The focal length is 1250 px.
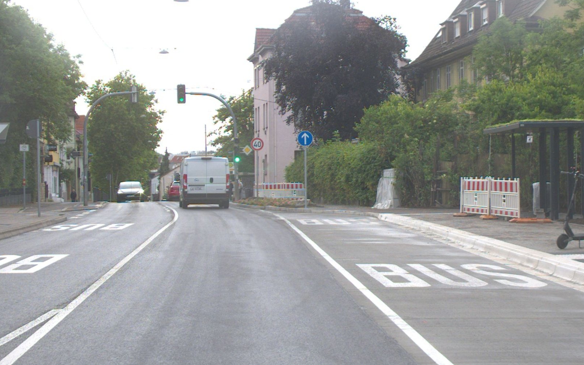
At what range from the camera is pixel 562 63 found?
4138 cm

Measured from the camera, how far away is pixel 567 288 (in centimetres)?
1643

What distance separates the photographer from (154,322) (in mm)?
12757

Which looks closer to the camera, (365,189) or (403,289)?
(403,289)

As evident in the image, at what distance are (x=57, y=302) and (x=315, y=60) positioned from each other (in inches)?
2112

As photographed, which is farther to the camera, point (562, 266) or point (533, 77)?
point (533, 77)

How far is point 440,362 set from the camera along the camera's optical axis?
396 inches

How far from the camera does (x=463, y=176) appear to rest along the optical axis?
42.4 meters

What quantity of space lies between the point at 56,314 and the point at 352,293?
3931 millimetres

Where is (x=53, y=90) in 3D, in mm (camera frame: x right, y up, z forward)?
(-12433, 4765, 65161)

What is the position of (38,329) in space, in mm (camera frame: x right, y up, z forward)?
(-2469, -1427, 12189)

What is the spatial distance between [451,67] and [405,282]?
50.2 metres

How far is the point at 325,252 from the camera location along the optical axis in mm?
22926

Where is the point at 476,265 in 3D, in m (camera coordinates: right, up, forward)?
(2.95, -1.31, 19.92)

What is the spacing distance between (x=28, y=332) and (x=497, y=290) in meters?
6.37

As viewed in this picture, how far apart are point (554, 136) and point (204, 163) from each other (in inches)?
822

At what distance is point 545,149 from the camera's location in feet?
125

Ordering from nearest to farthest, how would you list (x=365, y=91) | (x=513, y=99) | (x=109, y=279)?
1. (x=109, y=279)
2. (x=513, y=99)
3. (x=365, y=91)

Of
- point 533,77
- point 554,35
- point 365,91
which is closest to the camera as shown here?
point 554,35

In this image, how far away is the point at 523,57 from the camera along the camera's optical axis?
48.9 meters

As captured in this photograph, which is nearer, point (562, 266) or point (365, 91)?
point (562, 266)

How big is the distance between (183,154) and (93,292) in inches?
1465

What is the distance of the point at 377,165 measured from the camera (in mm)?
48105
